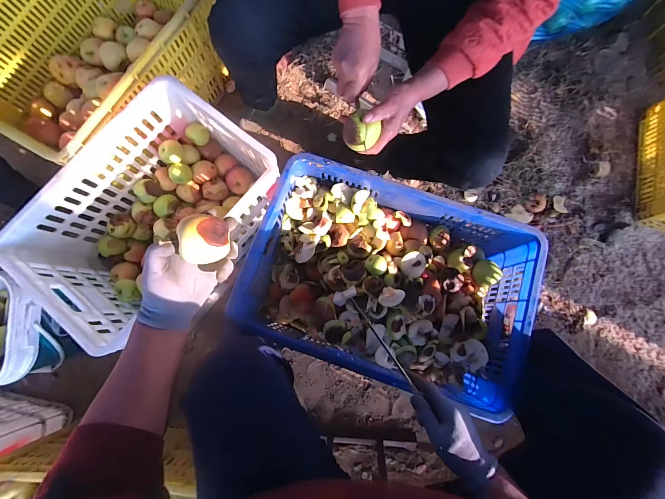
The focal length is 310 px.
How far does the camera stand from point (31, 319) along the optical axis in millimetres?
671

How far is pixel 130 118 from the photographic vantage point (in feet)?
2.301

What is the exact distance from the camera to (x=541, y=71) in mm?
1058

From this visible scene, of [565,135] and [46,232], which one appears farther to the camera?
[565,135]

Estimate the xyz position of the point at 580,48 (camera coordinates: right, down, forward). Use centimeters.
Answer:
(86.7, -70.2, 106.5)

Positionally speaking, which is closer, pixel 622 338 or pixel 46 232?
pixel 46 232

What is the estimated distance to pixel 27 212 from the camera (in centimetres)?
65.0

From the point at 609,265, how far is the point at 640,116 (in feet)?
1.784

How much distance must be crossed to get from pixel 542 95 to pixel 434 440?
116.5cm

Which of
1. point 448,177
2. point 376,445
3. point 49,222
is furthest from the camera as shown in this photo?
point 376,445

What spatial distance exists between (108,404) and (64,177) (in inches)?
21.94

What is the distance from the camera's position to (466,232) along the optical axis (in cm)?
79.9

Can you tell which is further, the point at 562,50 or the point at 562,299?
the point at 562,50

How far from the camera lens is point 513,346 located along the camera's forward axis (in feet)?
2.148

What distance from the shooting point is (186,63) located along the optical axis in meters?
0.801

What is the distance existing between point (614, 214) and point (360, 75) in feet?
3.128

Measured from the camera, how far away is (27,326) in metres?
0.663

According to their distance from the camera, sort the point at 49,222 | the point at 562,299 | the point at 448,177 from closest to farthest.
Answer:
the point at 448,177, the point at 49,222, the point at 562,299

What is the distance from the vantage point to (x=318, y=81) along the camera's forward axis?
3.391 ft

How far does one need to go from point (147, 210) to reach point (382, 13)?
2.489 ft

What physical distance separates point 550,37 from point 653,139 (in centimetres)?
46.3

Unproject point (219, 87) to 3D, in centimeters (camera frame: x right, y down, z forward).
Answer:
(-35.6, -51.1, 96.6)

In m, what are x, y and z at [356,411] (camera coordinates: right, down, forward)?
(0.066, 0.445, 0.837)
